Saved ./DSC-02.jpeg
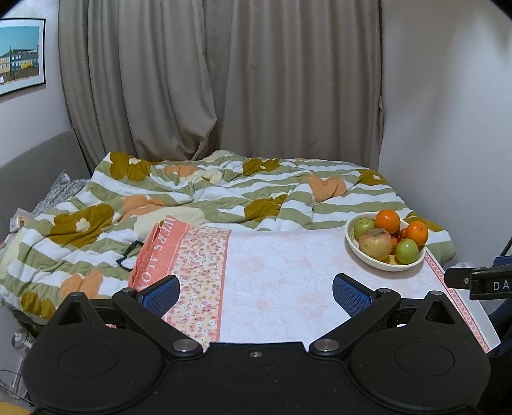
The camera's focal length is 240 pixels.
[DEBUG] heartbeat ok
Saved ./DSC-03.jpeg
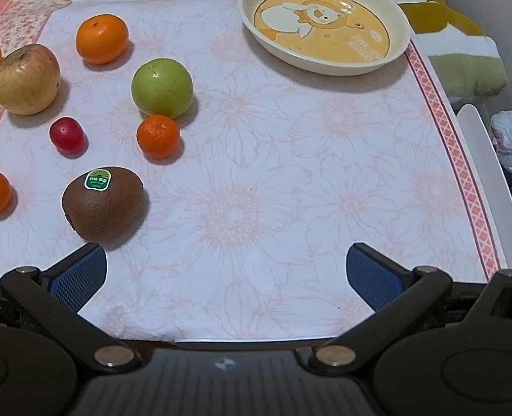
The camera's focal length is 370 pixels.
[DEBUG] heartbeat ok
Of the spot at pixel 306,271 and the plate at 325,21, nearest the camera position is the spot at pixel 306,271.
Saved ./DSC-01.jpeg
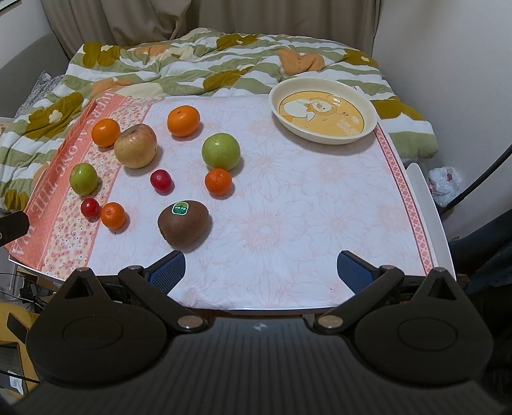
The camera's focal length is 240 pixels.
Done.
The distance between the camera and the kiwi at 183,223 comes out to 0.26 m.
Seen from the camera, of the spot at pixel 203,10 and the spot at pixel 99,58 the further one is the spot at pixel 203,10.
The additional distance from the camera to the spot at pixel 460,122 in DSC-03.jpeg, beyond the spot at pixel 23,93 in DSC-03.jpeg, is 0.05 m.
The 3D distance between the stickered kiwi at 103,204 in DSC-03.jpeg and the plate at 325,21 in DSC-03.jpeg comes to 0.33 m.
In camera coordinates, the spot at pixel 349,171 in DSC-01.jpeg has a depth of 0.35 m.
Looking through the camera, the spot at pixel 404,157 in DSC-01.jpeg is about 0.57 m away.
